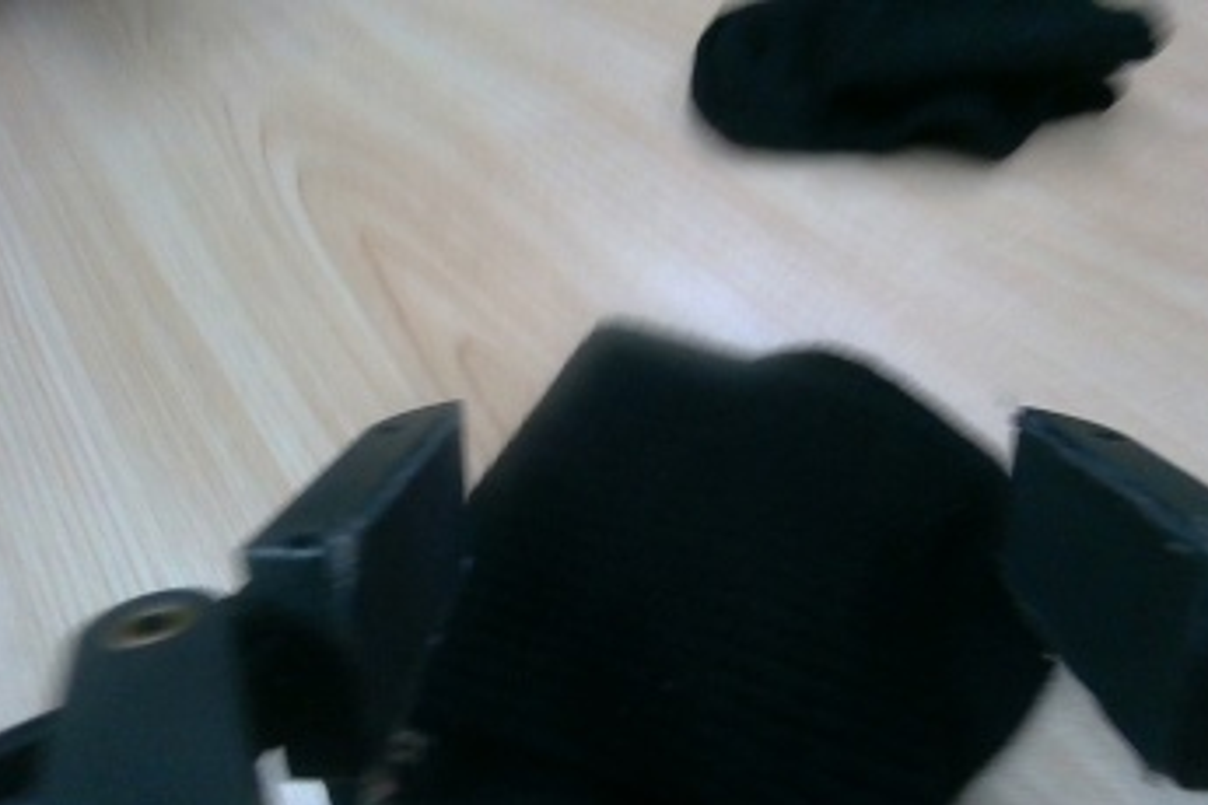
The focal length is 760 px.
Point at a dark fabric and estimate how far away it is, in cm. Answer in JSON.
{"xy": [824, 75], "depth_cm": 18.8}
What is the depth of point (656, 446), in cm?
14.9
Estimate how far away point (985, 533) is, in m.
0.123
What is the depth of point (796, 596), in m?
0.117
